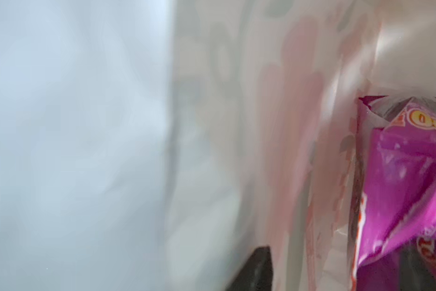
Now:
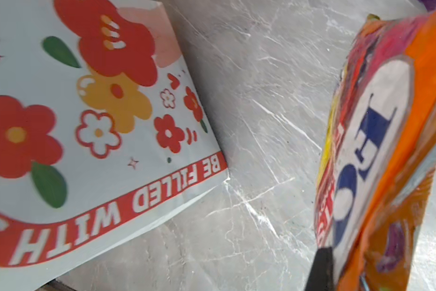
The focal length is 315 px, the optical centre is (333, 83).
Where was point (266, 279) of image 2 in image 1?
out of view
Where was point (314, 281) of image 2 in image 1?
on the gripper
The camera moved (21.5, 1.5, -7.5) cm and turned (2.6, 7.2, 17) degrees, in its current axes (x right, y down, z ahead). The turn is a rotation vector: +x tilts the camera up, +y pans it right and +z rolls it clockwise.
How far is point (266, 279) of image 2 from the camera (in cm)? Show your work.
Match in image 1: out of view, so can't triangulate
Estimated depth ≈ 33.2 cm
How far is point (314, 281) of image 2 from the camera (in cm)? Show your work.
Match in image 1: it moves with the camera, so can't triangulate
Estimated depth ≈ 7.8 cm
